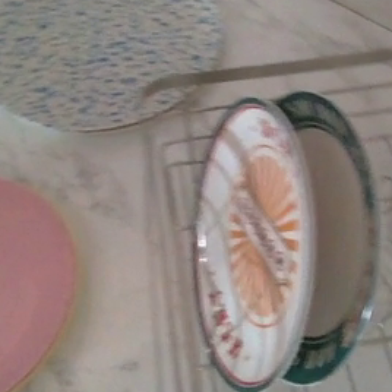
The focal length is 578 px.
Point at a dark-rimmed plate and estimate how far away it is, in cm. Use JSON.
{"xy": [352, 235], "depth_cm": 29.1}
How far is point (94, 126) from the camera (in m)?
0.52
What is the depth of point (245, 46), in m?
0.60
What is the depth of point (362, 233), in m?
0.29
